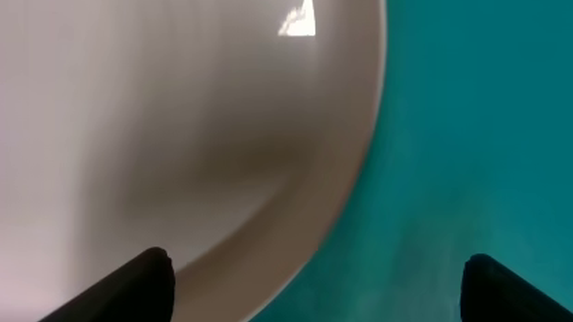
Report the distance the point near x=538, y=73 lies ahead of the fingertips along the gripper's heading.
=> I'd say 55 mm.
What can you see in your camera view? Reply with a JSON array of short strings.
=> ["pale rounded dish-like object", "teal surface", "two dark gripper fingertips"]
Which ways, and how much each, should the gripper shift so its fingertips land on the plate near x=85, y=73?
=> It's 64 mm to the left, 29 mm up and 44 mm forward.
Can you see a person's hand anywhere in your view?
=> No, there is no person's hand in view.
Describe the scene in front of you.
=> A smooth, pale object with a curved rim, probably a plate or dish, fills the left side of the view and has a bright reflection near the top. To its right is a plain teal surface. The dark tips of my gripper show at the bottom, and the whole picture is rather blurry.
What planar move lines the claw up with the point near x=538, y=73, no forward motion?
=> Move 67 mm to the right and 24 mm up.
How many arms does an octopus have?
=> An octopus has eight arms.
